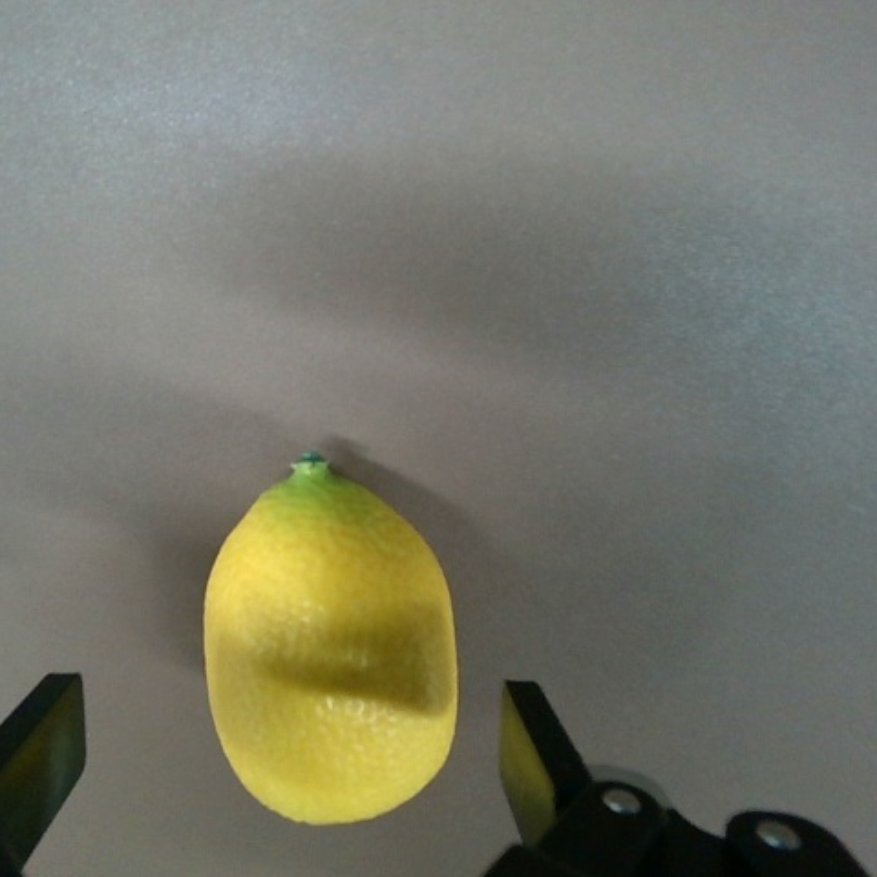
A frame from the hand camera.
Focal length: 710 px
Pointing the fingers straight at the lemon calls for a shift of 1 cm to the right and 3 cm up.
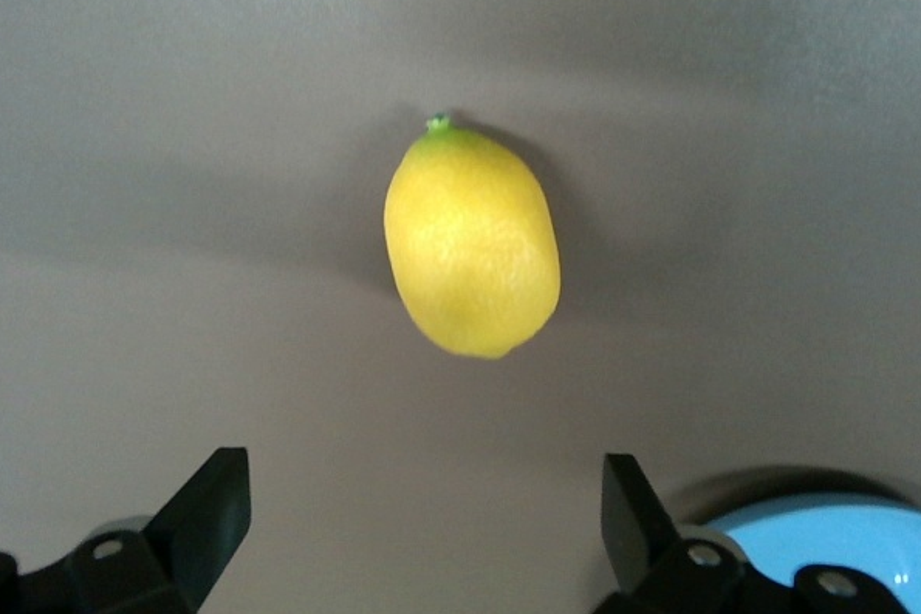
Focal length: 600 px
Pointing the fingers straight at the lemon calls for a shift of 1 cm to the right and 7 cm up.
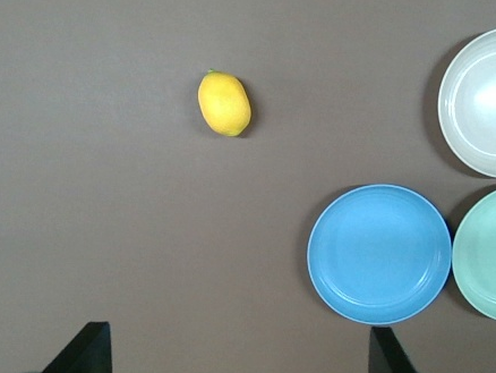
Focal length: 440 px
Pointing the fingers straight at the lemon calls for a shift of 4 cm to the left and 12 cm up.
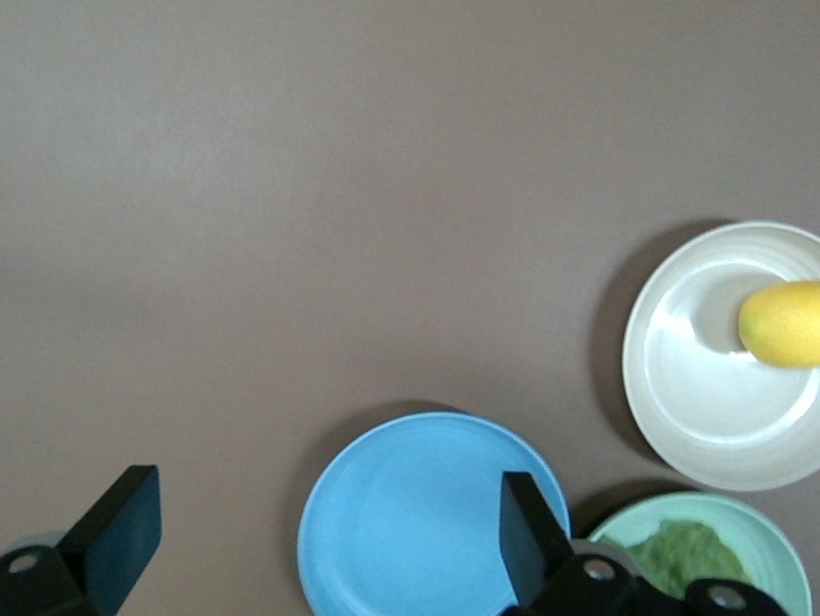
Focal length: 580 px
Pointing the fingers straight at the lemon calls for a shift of 30 cm to the right and 1 cm up.
